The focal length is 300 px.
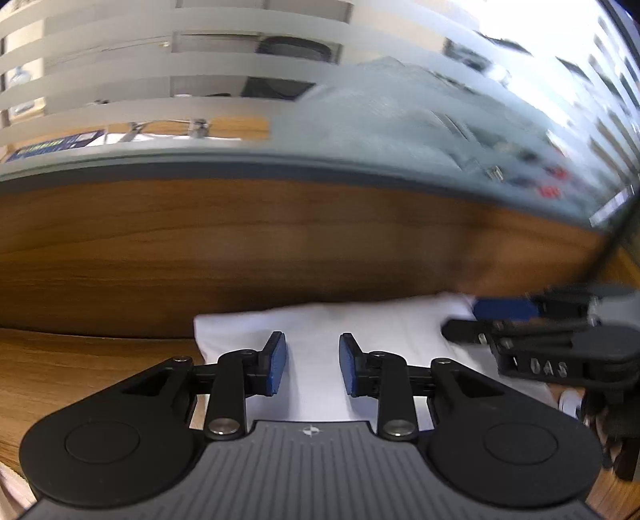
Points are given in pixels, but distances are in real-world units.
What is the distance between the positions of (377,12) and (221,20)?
0.226 ft

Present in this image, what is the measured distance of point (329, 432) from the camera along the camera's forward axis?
0.057m

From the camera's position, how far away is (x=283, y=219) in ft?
0.556

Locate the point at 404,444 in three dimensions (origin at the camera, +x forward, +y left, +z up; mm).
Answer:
(52, -18, -37)

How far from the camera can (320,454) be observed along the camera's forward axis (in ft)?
0.163

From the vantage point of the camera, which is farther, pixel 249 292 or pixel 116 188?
pixel 249 292

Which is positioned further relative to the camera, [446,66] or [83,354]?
[83,354]

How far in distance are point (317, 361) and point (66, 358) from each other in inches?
7.97

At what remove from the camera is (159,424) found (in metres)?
0.053

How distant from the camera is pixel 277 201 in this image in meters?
0.161

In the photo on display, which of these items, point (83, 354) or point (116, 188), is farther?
point (83, 354)

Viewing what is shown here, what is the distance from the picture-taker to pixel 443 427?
5.5 centimetres

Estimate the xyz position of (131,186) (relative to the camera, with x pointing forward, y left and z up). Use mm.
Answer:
(133, 98, 42)

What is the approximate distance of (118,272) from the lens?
6.49 inches

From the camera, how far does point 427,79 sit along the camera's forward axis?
0.127 m

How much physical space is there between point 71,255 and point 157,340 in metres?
0.096

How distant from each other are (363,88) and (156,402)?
0.503ft

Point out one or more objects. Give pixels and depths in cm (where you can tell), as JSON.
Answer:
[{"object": "striped frosted glass partition", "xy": [200, 80]}, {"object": "wooden back panel", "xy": [280, 248], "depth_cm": 18.3}, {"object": "folded white garment", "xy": [316, 324]}]
